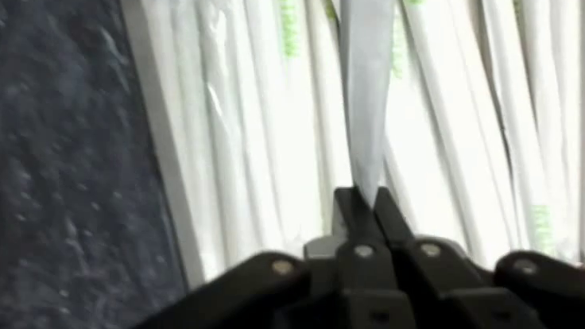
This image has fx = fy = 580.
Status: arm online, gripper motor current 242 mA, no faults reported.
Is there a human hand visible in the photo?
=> No, there is no human hand visible in the photo.
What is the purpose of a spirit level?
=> A spirit level is used to check whether a surface is truly horizontal or vertical.
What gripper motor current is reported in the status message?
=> The reported gripper motor current is 242 mA.
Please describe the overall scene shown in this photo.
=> Many slender white items, some with green markings and apparently in wrappers, lie side by side next to a dark speckled surface. A black gripper at the bottom of the view is positioned at the end of a pale grey strip above them.
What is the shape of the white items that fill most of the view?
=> Long, thin and straight
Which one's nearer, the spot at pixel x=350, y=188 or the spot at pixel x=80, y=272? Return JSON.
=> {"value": "spot at pixel x=350, y=188"}
